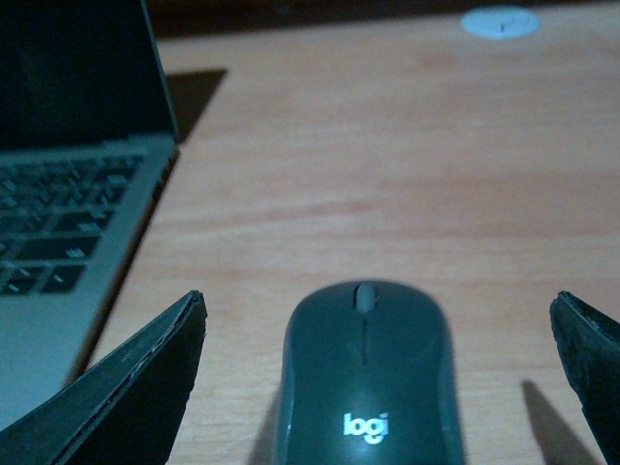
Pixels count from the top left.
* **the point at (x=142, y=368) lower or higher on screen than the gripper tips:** lower
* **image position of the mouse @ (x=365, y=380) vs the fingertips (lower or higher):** lower
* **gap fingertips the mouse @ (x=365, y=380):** 21 mm
